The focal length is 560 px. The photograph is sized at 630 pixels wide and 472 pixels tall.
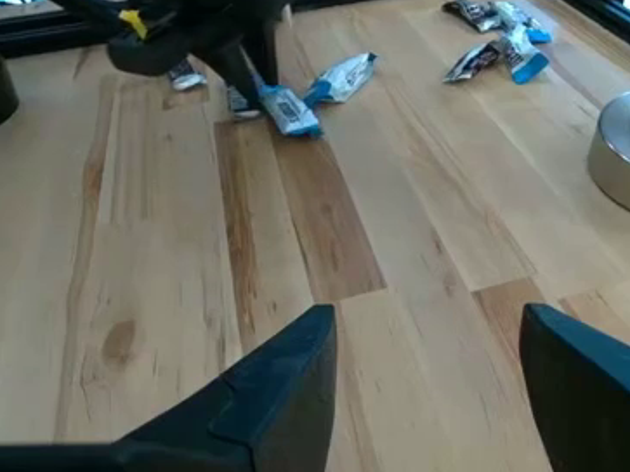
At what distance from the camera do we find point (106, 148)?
48.5 cm

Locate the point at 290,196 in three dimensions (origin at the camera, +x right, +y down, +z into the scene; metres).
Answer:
(-0.016, -0.028, 0.405)

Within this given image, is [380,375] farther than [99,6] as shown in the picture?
No

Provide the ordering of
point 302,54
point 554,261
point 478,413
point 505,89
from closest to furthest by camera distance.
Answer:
point 478,413
point 554,261
point 505,89
point 302,54

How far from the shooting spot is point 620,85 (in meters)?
0.465

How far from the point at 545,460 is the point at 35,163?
43.4cm

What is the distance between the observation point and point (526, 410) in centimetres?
25.9

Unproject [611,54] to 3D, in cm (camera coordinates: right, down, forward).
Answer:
(28.6, -17.6, 50.9)

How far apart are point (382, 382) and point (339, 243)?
107 mm

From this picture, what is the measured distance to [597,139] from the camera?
1.212 feet

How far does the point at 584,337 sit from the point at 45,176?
0.460m

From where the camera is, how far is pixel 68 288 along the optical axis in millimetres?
365

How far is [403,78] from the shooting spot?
1.694ft

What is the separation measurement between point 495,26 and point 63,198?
440mm

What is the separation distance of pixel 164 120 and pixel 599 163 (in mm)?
360

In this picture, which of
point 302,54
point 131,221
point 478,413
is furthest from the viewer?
point 302,54

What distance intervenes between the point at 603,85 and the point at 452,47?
0.509ft

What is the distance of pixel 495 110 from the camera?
460 millimetres

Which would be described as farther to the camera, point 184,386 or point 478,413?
point 184,386

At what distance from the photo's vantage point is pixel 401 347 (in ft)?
0.974

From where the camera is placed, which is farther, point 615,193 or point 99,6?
point 99,6

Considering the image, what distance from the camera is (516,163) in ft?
1.319

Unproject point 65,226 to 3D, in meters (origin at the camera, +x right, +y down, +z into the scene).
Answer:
(-0.172, -0.007, 0.414)
